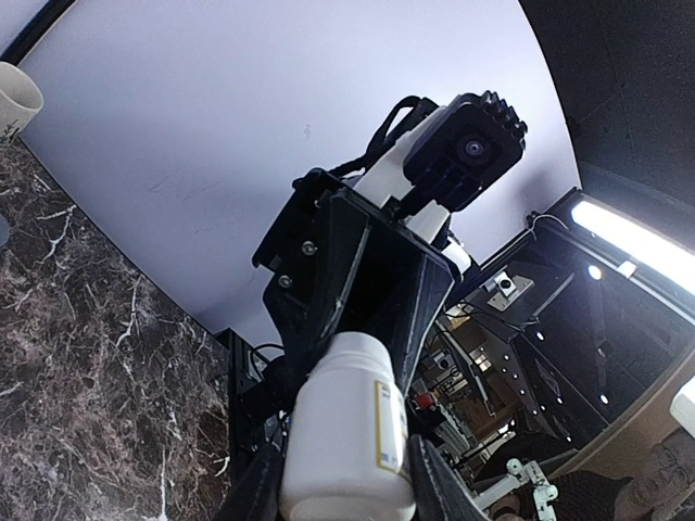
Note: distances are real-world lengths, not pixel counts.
Input: How far would I have to move to get from the spot at (135, 192) to the spot at (45, 99) in a straight line? Use a full sentence.
Output: The actual distance between the spot at (135, 192) and the spot at (45, 99) is close to 26.6 centimetres.
Input: Looking from the camera, how much further away is the spot at (393, 93) than the spot at (390, 329)? Use a full sentence.
Output: Along the optical axis, the spot at (393, 93) is offset behind the spot at (390, 329) by 49.7 centimetres.
Input: Length of the straight line joining the spot at (656, 172) and the spot at (390, 329)? Use a full sentence.
Output: The estimated distance from the spot at (390, 329) to the spot at (656, 172) is 351.8 centimetres.
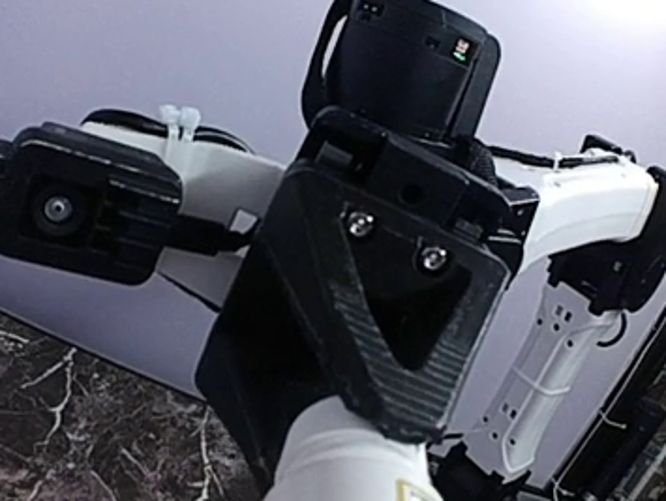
Input: How far would I have to move to get from the spot at (359, 143) to the spot at (391, 36) in a straight line? Use a full sentence.
Output: The actual distance between the spot at (359, 143) and the spot at (391, 36) is close to 7.0 centimetres.
Input: Looking from the camera, how much further away is the spot at (8, 134) than the spot at (359, 143)? Use a full sentence.
Output: Along the optical axis, the spot at (8, 134) is offset behind the spot at (359, 143) by 52.7 centimetres.
Input: Length of the straight line joining the spot at (646, 336) and the spot at (6, 154)? Use a full sentence.
Output: The estimated distance from the spot at (6, 154) to the spot at (646, 336) is 85.3 centimetres.
